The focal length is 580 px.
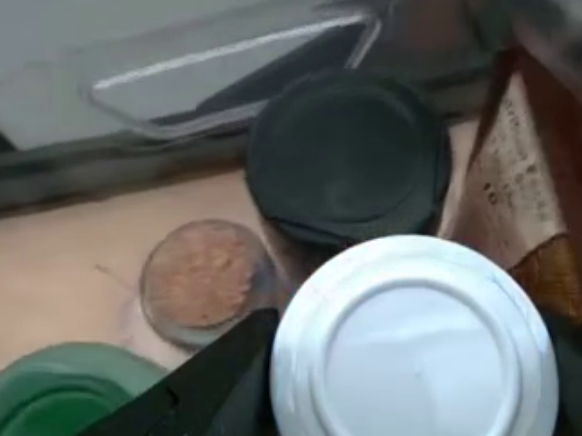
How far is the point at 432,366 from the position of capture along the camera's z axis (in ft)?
0.27

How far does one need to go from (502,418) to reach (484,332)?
0.040 feet

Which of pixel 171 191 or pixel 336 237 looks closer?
pixel 336 237

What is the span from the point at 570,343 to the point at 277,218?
0.181 feet

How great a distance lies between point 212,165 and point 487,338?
17.2 centimetres

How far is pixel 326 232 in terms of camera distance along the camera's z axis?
0.11 m

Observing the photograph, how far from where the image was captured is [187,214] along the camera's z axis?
234 millimetres

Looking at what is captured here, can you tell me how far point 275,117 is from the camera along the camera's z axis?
12.0cm

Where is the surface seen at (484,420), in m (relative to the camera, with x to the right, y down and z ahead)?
(0.027, 0.029, 0.080)

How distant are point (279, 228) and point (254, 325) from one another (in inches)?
0.91

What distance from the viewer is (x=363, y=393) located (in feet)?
0.27

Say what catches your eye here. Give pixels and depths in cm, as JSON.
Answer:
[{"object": "brown-topped jar", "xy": [205, 277], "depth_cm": 16.5}, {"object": "black-lidded jar", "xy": [349, 162], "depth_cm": 11.2}, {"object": "round white cap", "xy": [414, 381], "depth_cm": 8.2}]

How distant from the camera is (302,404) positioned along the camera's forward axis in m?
0.08

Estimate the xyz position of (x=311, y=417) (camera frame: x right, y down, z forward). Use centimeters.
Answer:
(0.3, 2.9, 8.3)

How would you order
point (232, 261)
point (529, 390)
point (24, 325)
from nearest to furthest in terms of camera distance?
point (529, 390) < point (232, 261) < point (24, 325)

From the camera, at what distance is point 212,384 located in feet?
0.24

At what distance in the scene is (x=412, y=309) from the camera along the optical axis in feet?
0.28

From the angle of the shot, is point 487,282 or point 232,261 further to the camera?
point 232,261
